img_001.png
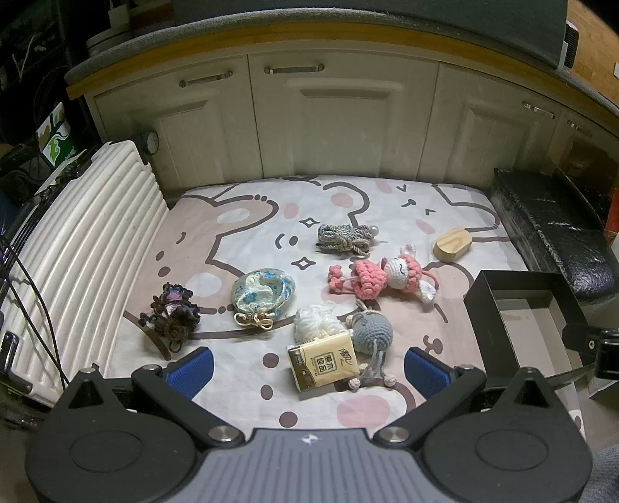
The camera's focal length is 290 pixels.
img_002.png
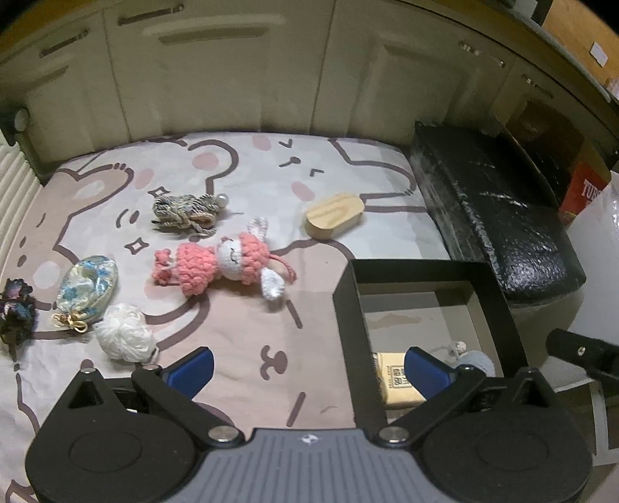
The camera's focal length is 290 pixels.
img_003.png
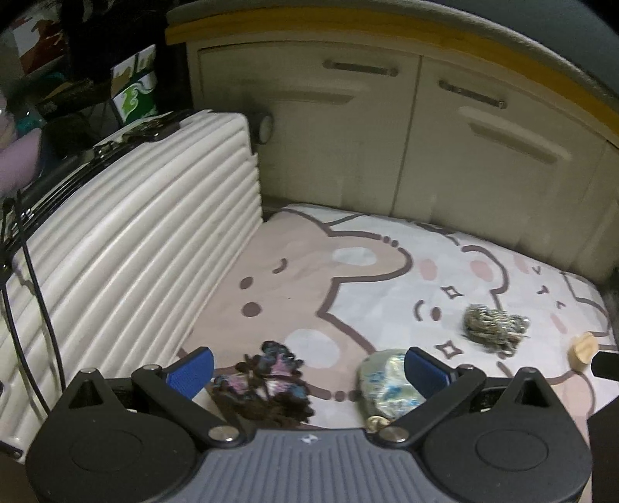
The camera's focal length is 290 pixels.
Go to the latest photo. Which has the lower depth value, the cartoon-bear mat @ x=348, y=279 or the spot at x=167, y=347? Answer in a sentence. That would be the spot at x=167, y=347.
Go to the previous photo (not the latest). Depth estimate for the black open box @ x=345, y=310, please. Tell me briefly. Close to 0.285 meters.
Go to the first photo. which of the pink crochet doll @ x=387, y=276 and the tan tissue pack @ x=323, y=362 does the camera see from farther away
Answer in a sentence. The pink crochet doll is the more distant one.
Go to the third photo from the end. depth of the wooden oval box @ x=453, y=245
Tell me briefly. Depth: 0.451 meters.
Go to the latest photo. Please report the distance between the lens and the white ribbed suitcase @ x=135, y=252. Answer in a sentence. That's 0.224 meters.
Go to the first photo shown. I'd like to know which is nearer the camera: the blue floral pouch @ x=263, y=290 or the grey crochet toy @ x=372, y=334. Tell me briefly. Going with the grey crochet toy.
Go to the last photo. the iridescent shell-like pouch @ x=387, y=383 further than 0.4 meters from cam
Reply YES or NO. NO
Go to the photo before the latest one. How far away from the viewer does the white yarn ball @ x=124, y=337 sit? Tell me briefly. 0.232 meters from the camera.
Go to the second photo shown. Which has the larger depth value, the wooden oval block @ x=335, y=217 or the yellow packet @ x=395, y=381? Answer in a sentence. The wooden oval block is further.
